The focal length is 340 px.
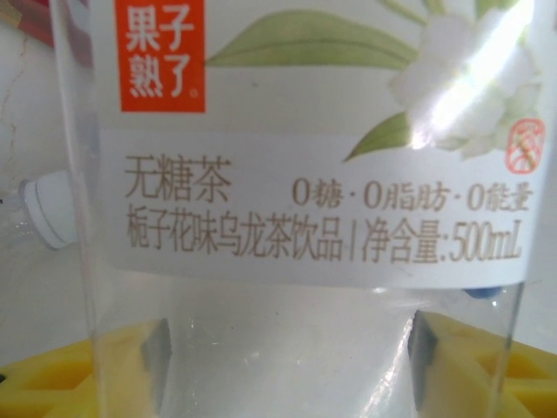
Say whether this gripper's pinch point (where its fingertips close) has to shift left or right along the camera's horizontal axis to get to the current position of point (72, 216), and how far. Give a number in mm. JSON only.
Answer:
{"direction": "left", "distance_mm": 88}

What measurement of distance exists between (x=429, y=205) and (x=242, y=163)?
3.4 cm

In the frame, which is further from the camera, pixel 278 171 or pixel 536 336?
pixel 536 336

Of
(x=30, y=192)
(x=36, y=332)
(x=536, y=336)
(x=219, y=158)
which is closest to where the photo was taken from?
(x=219, y=158)

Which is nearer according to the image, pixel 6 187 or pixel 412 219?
pixel 412 219

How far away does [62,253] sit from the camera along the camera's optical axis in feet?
0.578

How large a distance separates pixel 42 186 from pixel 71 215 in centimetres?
1.7

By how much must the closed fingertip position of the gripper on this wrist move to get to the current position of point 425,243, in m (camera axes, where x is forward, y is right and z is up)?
(-0.032, 0.025, 0.029)

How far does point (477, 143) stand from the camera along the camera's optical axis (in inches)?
2.39

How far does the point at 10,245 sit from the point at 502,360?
0.168m

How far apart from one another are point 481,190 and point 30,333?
0.196 metres

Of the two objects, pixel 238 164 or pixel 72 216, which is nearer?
pixel 238 164

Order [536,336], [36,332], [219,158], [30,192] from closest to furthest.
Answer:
[219,158], [30,192], [36,332], [536,336]

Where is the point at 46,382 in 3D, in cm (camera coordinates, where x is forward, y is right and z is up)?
(6.1, -4.2, -3.2)

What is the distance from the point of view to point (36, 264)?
0.173 m

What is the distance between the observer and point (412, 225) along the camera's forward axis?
61mm

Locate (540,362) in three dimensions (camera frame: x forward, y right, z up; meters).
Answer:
(0.065, 0.050, -0.030)

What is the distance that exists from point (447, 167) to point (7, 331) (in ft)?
0.656

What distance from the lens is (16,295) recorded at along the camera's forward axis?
6.57 inches

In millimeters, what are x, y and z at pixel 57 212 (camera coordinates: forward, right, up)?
(139, -91, -2)

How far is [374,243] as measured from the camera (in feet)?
0.202

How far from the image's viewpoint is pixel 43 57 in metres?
0.210

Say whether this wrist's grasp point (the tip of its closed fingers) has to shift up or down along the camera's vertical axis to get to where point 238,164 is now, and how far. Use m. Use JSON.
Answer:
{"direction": "up", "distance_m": 0.042}

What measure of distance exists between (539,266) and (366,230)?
0.710 feet

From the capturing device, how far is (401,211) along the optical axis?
0.199 feet

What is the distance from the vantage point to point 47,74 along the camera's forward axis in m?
0.207

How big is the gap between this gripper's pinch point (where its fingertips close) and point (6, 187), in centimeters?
17.9
